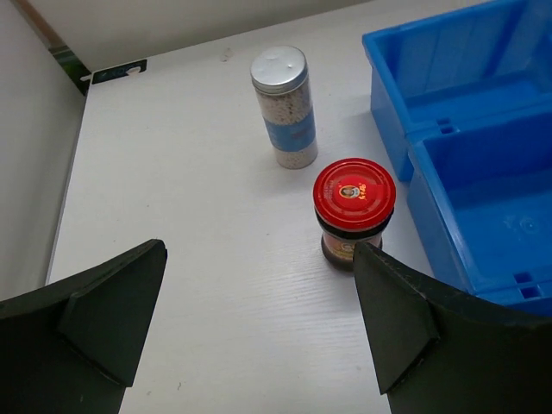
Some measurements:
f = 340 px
viewer distance to the silver lid located at (279,67) = 33 centimeters
nearest pick (the spot at pixel (232,112), the red cap located at (354,210)) = the red cap located at (354,210)
the spot at pixel (306,74) distance from viewpoint = 34 centimeters
the spot at pixel (514,191) depth value = 38 centimeters
farther one between the spot at pixel (329,243) and the spot at pixel (316,150) = the spot at pixel (316,150)
